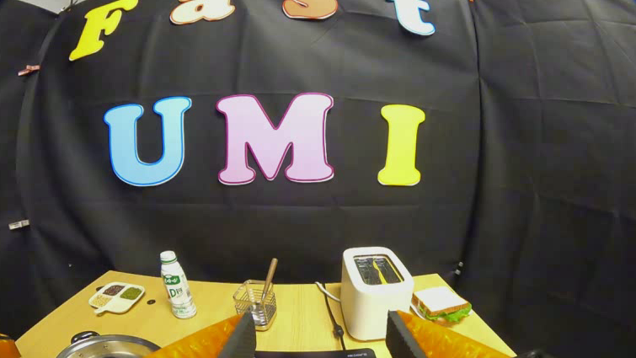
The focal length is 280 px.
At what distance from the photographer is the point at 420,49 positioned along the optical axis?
3.199ft

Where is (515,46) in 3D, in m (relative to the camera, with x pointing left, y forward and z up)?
(-0.833, 0.783, 0.666)

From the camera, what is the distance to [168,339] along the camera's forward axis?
44.1 cm

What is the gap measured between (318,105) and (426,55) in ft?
1.86

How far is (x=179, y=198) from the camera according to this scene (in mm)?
851

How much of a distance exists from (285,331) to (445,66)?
1.25 m

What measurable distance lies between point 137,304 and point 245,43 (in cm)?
104.0

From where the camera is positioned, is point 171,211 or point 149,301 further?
point 171,211

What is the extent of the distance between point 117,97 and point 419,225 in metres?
1.32

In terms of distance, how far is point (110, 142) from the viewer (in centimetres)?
78.2

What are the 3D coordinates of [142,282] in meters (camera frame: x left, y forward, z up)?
(0.579, 0.684, -0.373)

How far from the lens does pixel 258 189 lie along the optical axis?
2.918 ft

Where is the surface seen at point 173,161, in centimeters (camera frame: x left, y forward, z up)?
(49.9, 83.9, 7.7)

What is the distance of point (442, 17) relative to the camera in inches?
39.29

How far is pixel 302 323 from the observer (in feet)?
1.84

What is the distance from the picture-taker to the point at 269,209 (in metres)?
0.90

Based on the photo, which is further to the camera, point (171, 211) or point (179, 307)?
point (171, 211)

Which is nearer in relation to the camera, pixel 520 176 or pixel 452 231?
pixel 520 176

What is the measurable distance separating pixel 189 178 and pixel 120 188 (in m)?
0.30

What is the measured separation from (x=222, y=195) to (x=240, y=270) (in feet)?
1.05

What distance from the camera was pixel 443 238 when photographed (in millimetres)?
1020
